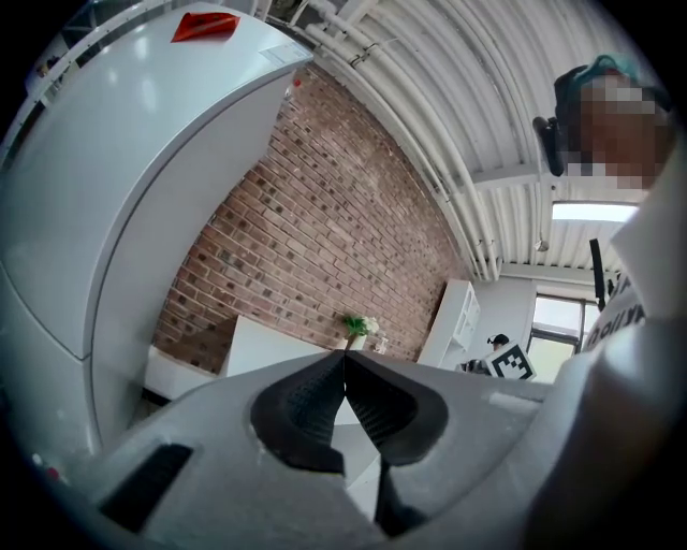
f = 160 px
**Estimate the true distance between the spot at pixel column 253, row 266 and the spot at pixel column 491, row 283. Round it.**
3.64 m.

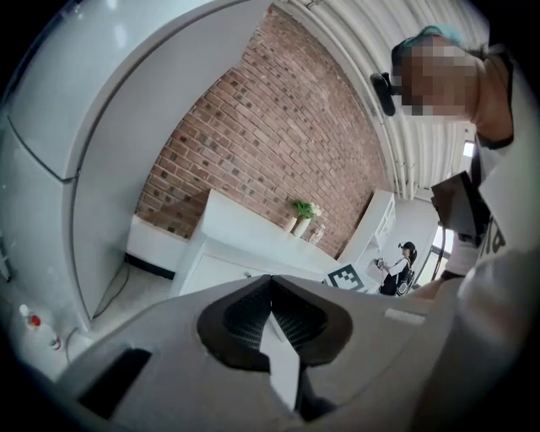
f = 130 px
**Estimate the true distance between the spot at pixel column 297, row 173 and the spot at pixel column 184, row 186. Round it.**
0.83 m.

